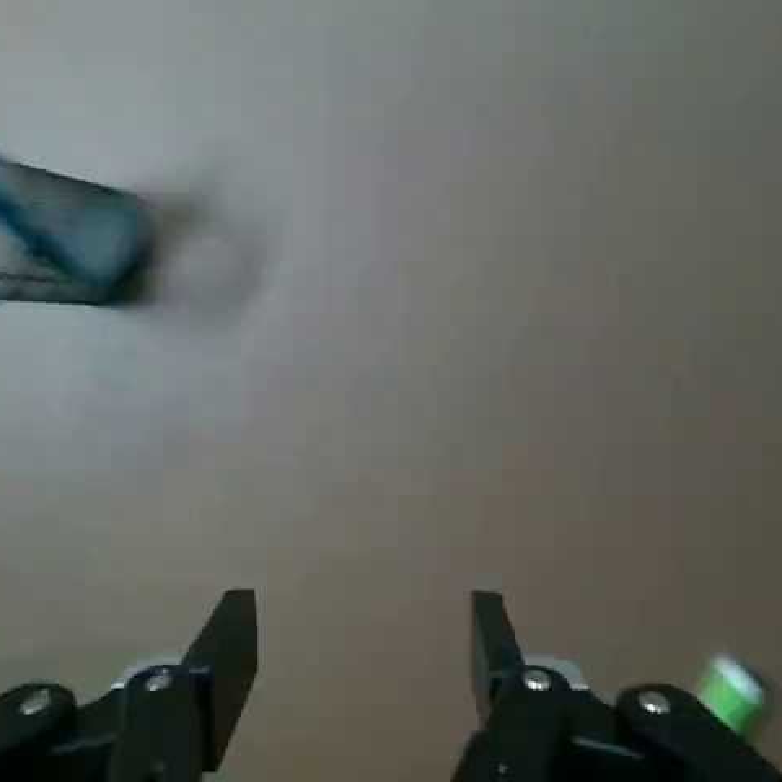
The left-right offset of the green marker @ 729,691 with respect to the end effector is 6.9 inches right.
Measured along the approach axis, the fingertips are short of the green marker @ 729,691 by 5.9 inches.
From the hand camera's perspective, the green marker @ 729,691 is offset from the gripper centerline by 4.5 inches down.
